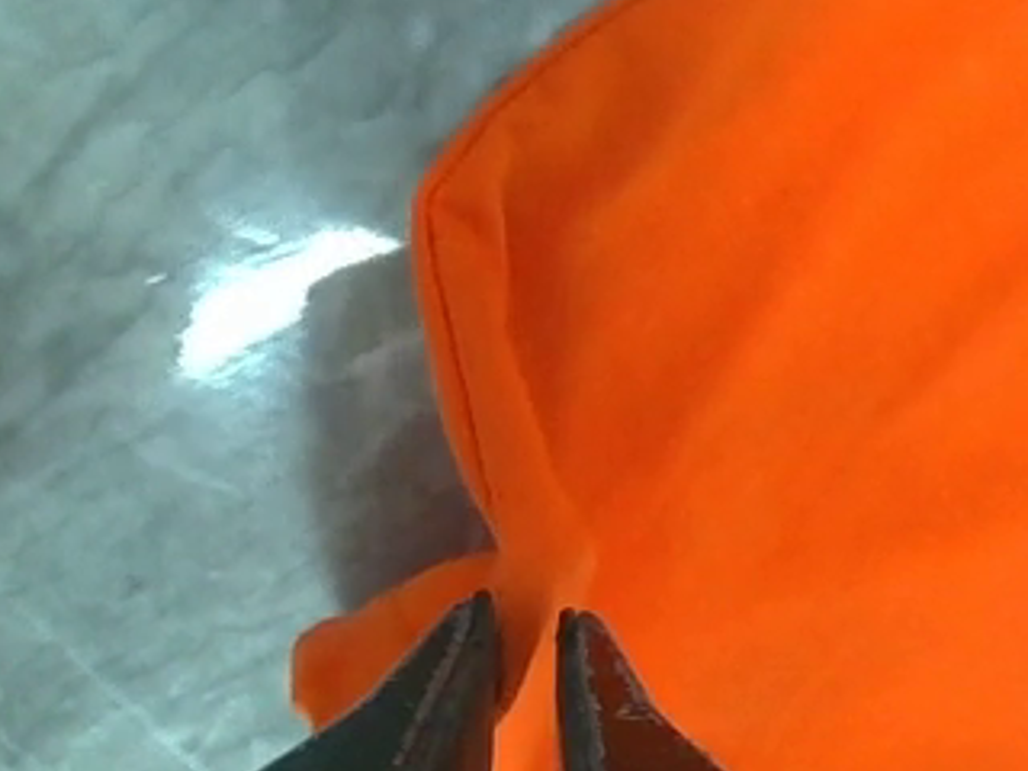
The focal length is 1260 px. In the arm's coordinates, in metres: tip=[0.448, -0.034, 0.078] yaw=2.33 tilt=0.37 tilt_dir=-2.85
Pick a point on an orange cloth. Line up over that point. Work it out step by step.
Orange cloth: pixel (1016, 313)
Where the gripper would land: (479, 420)
Error right in the image ≈ 0.092 m
Error up in the image ≈ 0.008 m
Image right, in the arm's axes = (cos(yaw), sin(yaw)) = (cos(2.33), sin(2.33)) = (-0.688, 0.725)
Image up, in the arm's axes = (-sin(yaw), cos(yaw)) = (-0.725, -0.688)
Move = error right × image right + error up × image up = 0.092 × (-0.688, 0.725) + 0.008 × (-0.725, -0.688) = (-0.069, 0.061) m
Target = tip + move = (0.448, -0.034) + (-0.069, 0.061) = (0.379, 0.027) m
Distance to move = √((-0.069)² + 0.061²) = 0.092 m
Lined up before the move (within 0.02 m)? 0.092 ≥ 0.02, so no
